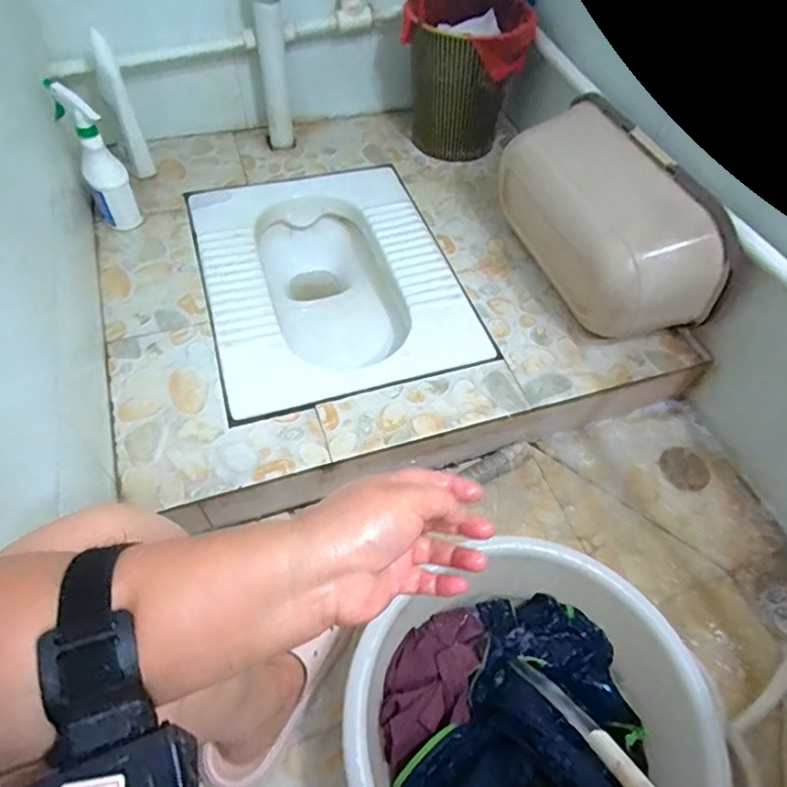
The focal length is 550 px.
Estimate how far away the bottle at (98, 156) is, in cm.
92.1
